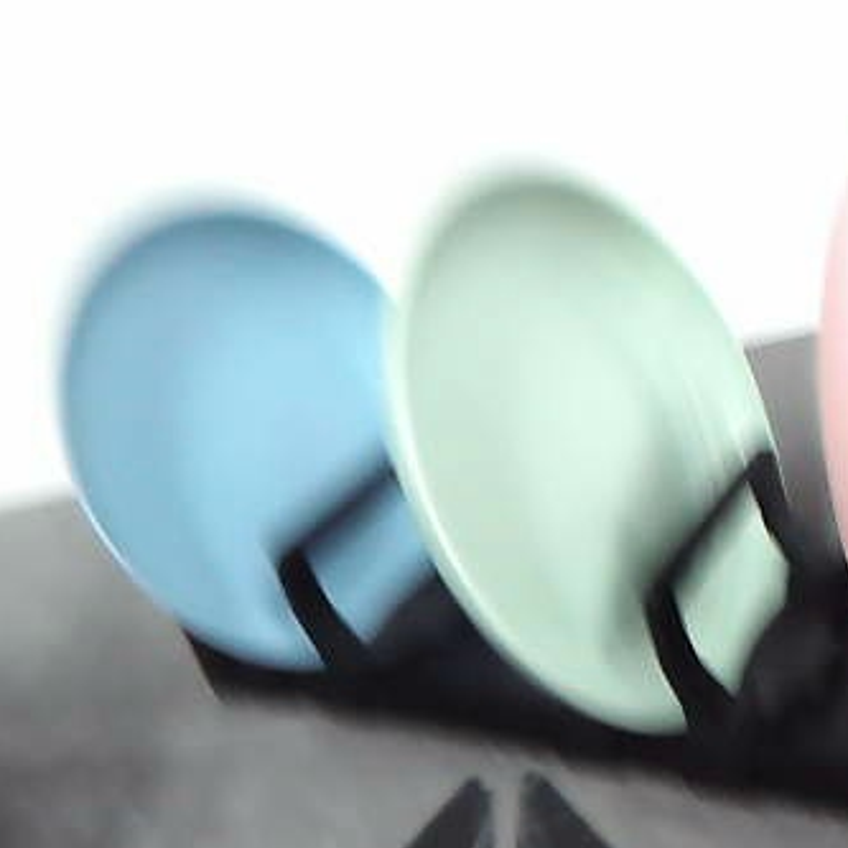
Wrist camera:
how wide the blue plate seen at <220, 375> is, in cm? 13.7 cm
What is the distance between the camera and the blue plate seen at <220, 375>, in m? 0.497 m
